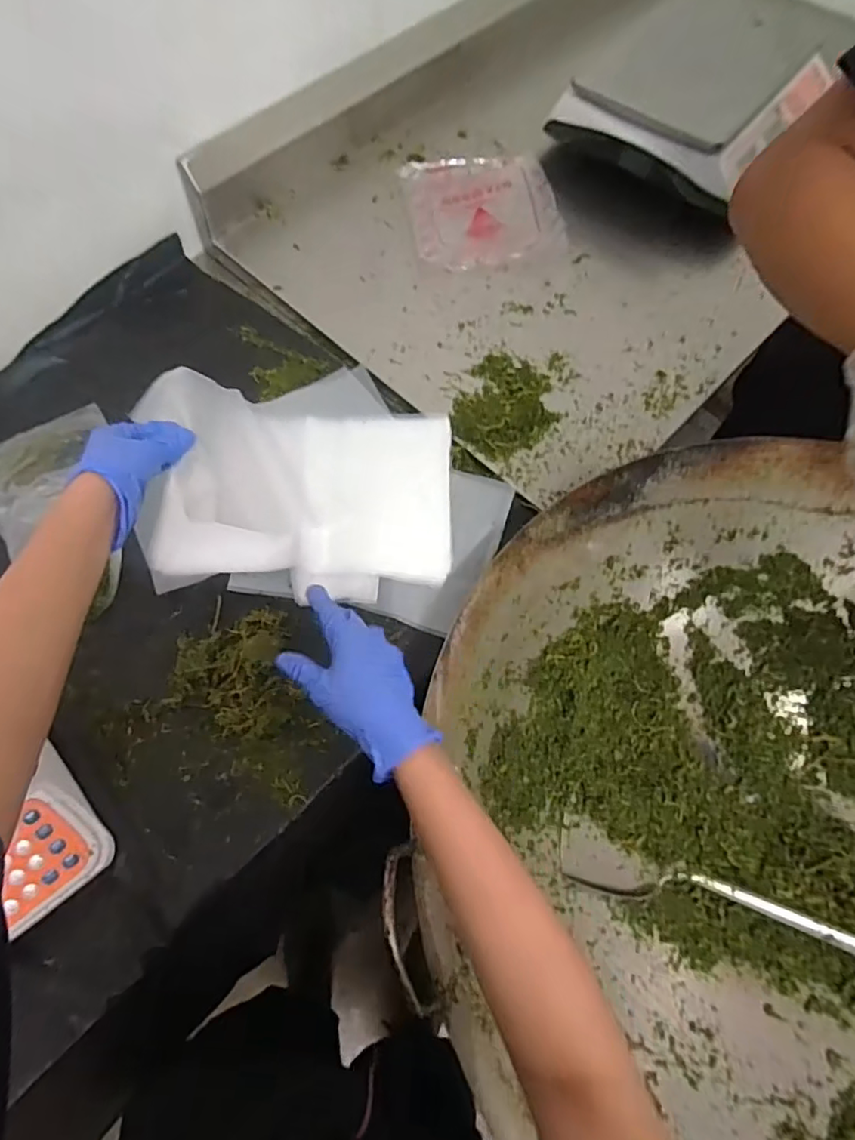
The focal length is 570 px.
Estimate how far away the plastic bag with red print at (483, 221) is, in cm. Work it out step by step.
Edges: (407, 212), (560, 212)
Actual size ≈ 22.4 cm
Size in pixels = 560 − 407 = 153 px
Distance from the camera = focal length × actual size / size in pixels = 570 × 22.4 / 153 = 83.5 cm
